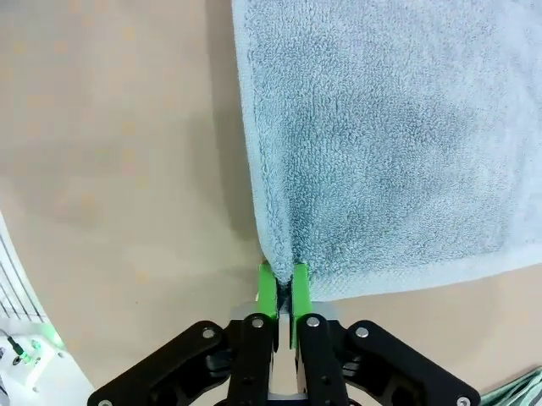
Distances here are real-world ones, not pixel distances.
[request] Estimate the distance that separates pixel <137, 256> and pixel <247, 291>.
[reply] Around 63 mm
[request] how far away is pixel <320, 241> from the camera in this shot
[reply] Around 142 mm
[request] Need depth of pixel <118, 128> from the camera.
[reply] Around 126 mm
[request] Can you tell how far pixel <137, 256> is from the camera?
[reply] Around 154 mm
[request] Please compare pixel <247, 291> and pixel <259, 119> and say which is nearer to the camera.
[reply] Pixel <259, 119>
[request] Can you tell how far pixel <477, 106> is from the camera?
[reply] Around 118 mm
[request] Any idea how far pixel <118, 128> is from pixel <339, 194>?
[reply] Around 105 mm
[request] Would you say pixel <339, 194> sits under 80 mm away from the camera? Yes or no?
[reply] No
